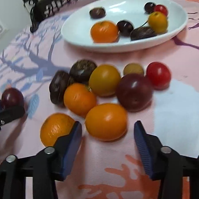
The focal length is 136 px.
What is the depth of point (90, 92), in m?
0.145
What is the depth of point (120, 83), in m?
0.132
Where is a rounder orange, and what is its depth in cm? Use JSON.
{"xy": [54, 129], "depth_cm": 11.2}
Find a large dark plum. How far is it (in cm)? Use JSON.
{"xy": [134, 91], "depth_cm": 12.3}
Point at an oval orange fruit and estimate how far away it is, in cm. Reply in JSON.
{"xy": [105, 122], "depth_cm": 11.3}
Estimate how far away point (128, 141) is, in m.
0.124
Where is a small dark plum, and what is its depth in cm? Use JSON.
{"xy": [12, 98], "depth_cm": 15.2}
